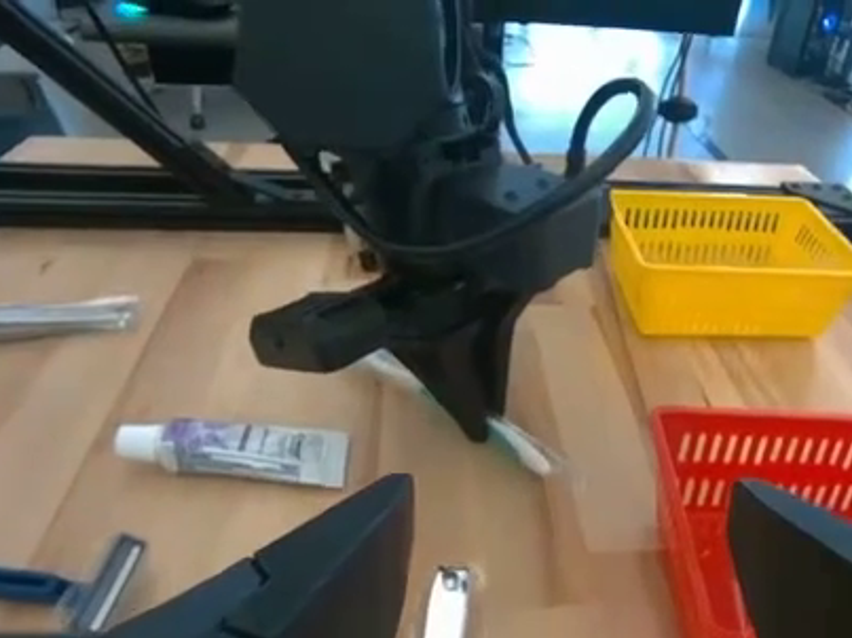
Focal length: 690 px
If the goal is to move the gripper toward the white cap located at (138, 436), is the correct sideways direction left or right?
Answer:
left
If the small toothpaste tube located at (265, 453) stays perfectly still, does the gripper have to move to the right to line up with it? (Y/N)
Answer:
N
